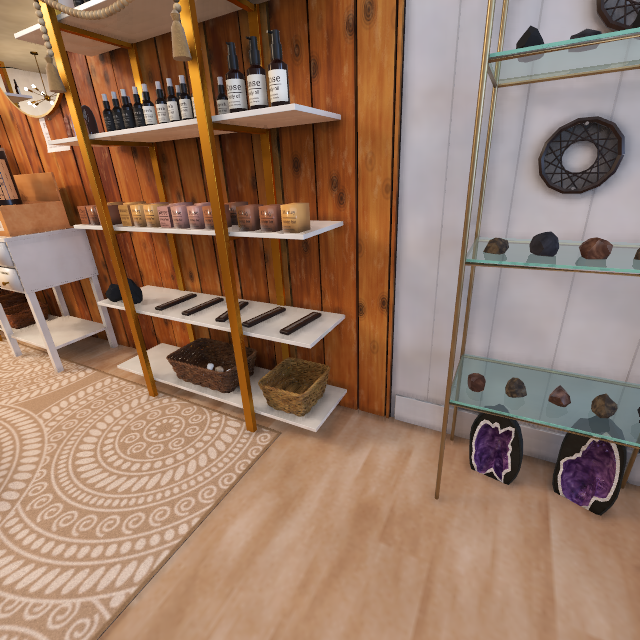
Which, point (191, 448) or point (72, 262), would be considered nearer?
point (191, 448)

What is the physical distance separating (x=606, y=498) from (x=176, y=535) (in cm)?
133.2

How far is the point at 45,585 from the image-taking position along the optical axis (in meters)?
0.99

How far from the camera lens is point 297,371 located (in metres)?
1.66

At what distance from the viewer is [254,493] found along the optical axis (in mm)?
1253

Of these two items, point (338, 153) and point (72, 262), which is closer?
point (338, 153)

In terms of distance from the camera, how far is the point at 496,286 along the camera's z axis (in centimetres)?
119.5

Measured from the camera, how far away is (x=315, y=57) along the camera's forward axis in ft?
3.86

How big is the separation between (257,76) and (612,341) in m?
1.33

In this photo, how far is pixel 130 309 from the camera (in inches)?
64.44

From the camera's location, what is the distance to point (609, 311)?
1072mm

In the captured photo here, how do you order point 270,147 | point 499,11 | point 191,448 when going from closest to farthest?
point 499,11 < point 270,147 < point 191,448

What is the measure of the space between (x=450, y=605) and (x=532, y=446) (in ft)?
2.22

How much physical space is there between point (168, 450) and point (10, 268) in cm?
137.8

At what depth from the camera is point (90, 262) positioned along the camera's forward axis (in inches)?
85.70

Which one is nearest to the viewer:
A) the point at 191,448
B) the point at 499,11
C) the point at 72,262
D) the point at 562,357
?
the point at 499,11

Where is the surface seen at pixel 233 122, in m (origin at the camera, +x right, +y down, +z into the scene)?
(-0.277, -0.632, 1.134)

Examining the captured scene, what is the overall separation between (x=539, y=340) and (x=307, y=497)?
3.132 feet

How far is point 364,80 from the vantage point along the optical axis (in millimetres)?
1139

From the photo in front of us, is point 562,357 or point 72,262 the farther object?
point 72,262

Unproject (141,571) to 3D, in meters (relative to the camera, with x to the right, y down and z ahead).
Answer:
(-0.512, 0.722, 1.017)

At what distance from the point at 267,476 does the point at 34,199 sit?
2.14 m

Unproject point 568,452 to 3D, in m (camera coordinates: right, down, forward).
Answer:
(0.789, 0.421, 1.125)
